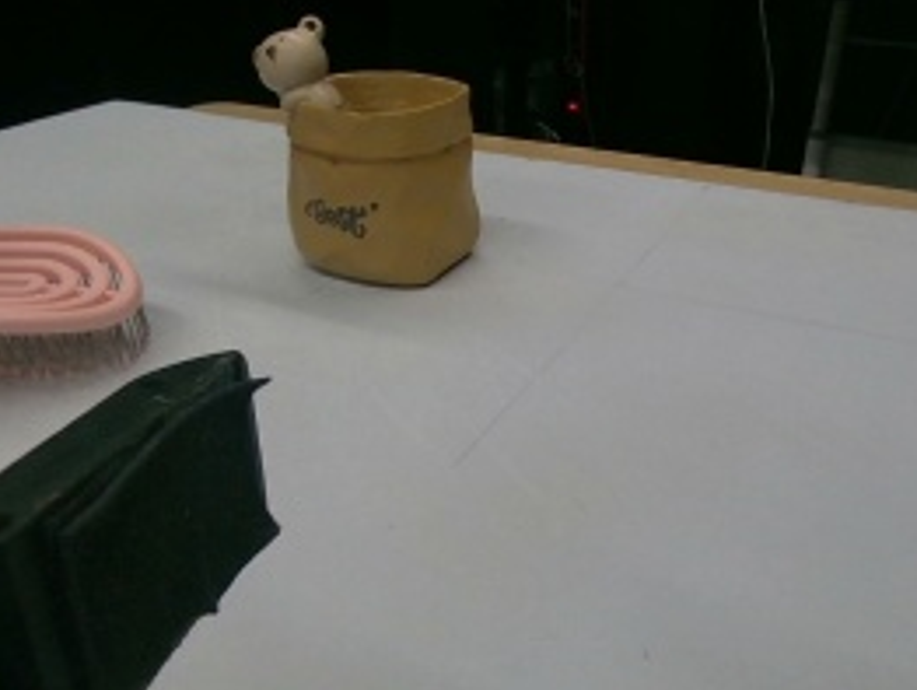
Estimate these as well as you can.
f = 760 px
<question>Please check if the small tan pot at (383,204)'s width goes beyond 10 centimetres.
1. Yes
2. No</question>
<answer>2.</answer>
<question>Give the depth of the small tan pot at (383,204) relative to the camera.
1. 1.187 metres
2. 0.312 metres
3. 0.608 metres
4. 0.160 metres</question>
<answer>2.</answer>
